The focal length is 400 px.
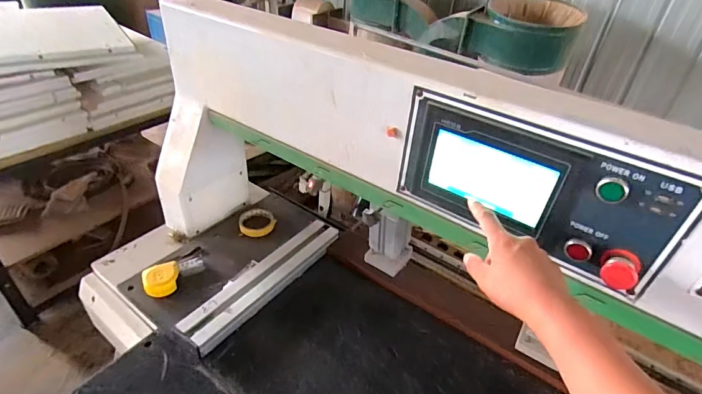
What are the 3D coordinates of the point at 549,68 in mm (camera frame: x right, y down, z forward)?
(939, -610, 1878)

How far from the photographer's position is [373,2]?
2.51 metres

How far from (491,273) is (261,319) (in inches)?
20.11

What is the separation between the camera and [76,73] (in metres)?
1.38

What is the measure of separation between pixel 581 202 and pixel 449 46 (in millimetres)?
1959

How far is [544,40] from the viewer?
5.929ft

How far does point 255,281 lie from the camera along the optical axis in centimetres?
82.6

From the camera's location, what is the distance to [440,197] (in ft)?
1.88

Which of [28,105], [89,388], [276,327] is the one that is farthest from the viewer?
[28,105]

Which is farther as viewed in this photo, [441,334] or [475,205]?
[441,334]

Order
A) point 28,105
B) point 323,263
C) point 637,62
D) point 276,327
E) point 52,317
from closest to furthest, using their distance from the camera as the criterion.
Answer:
point 276,327, point 323,263, point 28,105, point 52,317, point 637,62

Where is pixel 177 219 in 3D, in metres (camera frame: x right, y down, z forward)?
(-0.411, 0.054, 0.938)

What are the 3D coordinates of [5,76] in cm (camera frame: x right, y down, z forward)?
(-102.6, -35.8, 118.2)

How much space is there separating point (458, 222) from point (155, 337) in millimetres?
584

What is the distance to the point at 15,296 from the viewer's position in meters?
1.46

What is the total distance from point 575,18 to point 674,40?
503 mm

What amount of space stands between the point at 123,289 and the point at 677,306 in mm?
916

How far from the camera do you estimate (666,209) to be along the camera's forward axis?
41.4 cm

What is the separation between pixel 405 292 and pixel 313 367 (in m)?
0.24

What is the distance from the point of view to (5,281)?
139.2 cm

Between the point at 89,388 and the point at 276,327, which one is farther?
the point at 276,327

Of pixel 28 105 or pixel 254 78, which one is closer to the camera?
pixel 254 78

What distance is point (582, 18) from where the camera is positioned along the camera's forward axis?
6.363 feet
